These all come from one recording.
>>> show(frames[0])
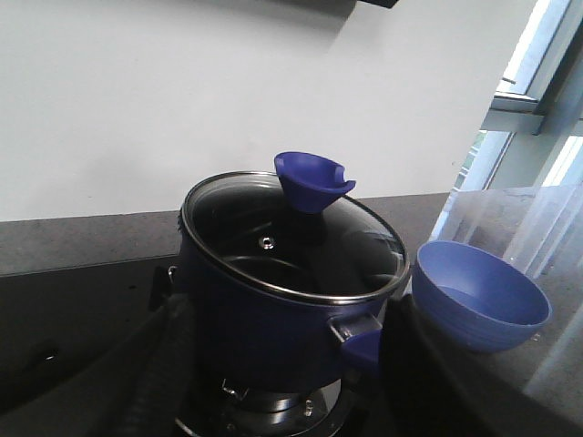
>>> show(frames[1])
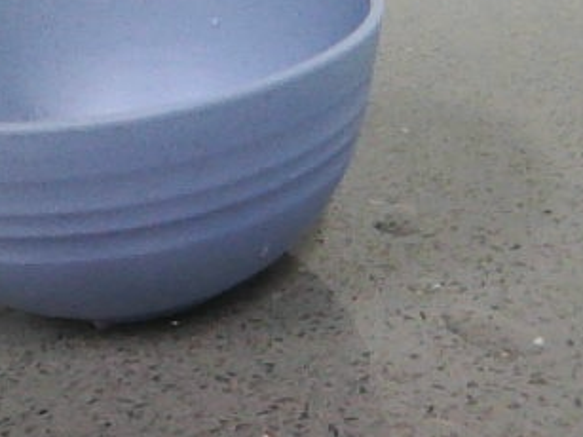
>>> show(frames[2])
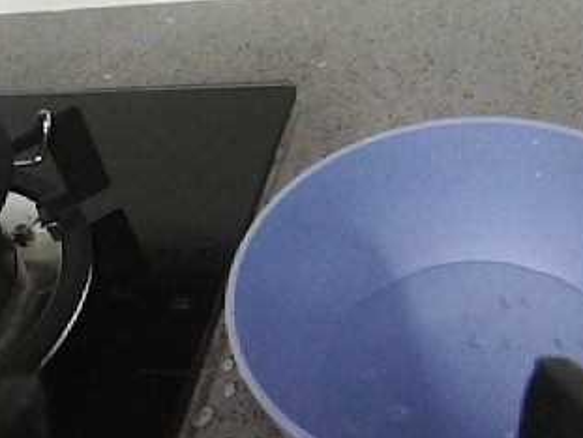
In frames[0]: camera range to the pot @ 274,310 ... 26.3 cm
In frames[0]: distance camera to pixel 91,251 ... 47.3 cm
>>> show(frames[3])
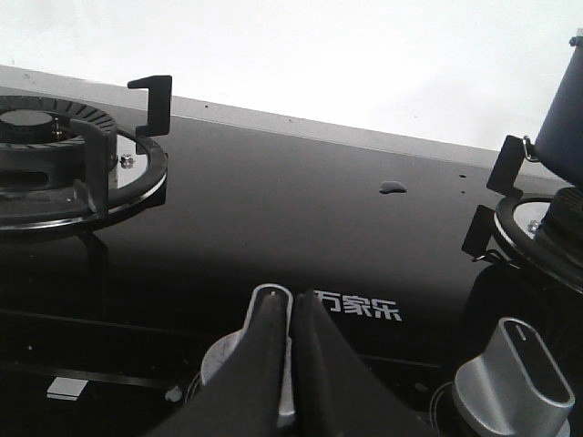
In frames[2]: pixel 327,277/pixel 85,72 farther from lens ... pixel 85,72
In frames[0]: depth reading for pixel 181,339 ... 9.6 cm
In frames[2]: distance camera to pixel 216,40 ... 54.3 cm
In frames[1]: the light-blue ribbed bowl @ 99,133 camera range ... 17.9 cm
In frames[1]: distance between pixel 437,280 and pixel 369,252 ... 2.6 cm
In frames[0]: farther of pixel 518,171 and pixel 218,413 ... pixel 518,171
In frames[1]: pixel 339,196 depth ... 30.9 cm
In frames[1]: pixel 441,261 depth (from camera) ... 26.8 cm
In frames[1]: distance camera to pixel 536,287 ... 25.2 cm
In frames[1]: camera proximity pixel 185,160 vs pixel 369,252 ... pixel 185,160
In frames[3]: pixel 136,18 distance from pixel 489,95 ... 42.0 cm
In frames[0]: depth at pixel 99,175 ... 51.0 cm
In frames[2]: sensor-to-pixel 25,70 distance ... 56.2 cm
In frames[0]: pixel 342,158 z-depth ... 70.8 cm
